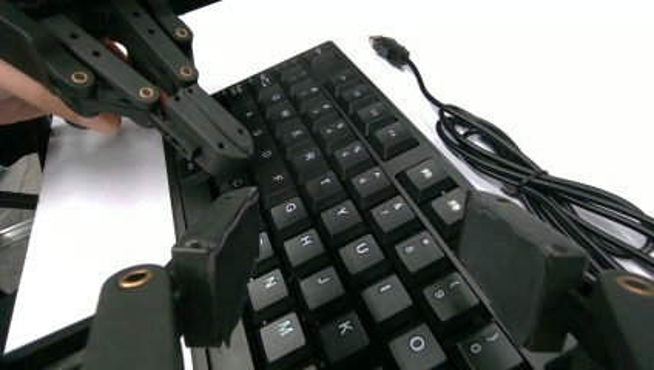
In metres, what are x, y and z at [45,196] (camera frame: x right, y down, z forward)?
(-0.184, 0.007, 0.218)

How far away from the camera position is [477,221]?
0.084 metres

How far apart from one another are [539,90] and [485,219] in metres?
0.148

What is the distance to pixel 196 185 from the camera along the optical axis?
0.561ft

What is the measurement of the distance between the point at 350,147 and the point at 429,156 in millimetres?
37

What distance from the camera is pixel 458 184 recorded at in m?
0.139

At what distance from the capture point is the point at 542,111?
17.7cm

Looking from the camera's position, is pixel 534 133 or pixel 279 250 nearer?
pixel 279 250

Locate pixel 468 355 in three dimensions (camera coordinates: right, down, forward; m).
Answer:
(0.043, 0.051, 0.100)

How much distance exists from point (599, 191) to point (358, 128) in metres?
0.105

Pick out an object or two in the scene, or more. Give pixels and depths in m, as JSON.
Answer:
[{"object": "loose USB plug", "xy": [389, 48], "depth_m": 0.222}]

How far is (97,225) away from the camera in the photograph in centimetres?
19.2

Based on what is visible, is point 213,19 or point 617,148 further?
point 213,19

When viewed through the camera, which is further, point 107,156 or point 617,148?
point 107,156

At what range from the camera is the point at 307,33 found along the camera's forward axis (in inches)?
10.87

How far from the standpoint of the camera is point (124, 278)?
60 mm

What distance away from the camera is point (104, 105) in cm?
13.2
